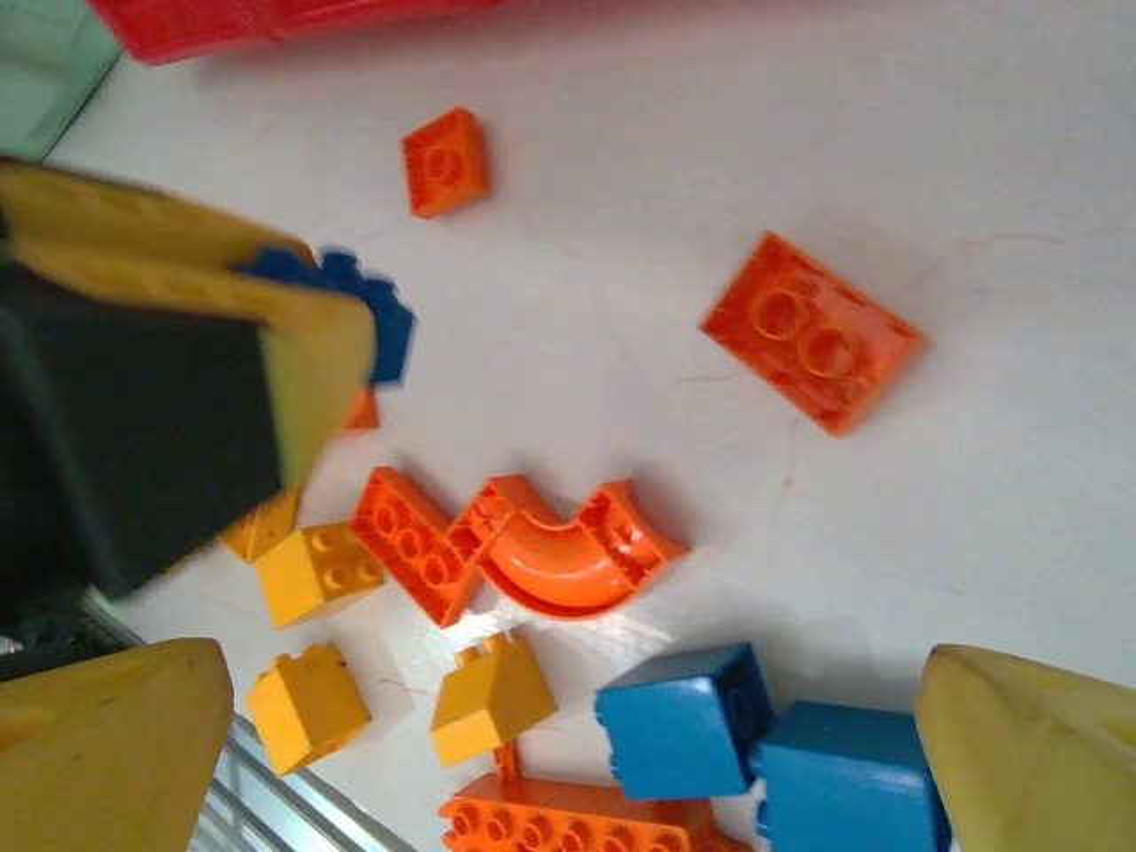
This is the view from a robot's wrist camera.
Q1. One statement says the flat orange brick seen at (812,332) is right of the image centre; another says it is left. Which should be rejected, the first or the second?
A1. The second.

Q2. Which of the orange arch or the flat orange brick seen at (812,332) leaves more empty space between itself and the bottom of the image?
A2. The flat orange brick.

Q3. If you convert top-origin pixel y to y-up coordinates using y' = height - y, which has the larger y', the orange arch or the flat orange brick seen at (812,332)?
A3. The flat orange brick.

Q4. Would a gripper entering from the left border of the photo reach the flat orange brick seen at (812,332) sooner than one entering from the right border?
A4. No.

